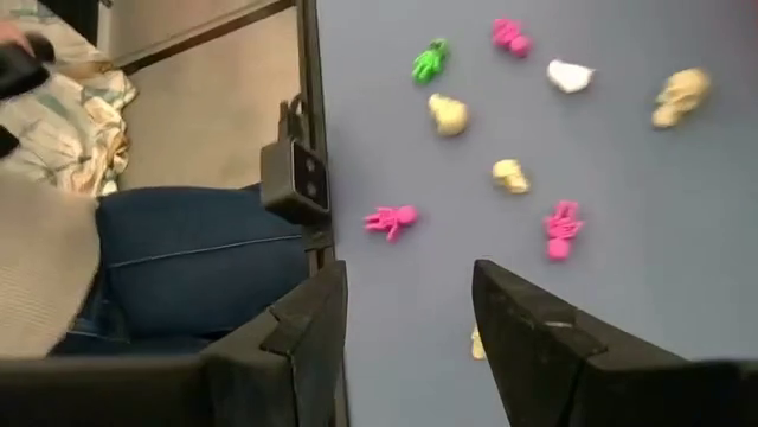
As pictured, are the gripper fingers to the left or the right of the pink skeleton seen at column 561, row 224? left
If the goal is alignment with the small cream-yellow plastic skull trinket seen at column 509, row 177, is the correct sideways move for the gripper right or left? right
